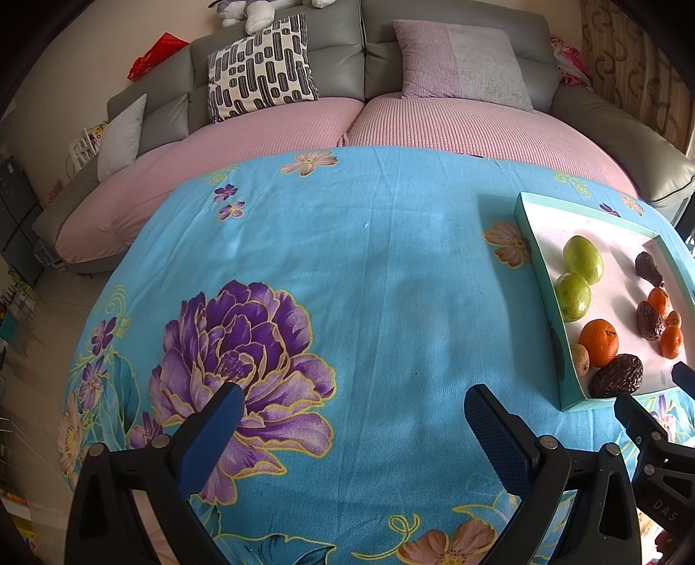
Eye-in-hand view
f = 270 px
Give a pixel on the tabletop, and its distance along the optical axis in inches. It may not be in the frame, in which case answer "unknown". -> (391,270), 9.0 inches
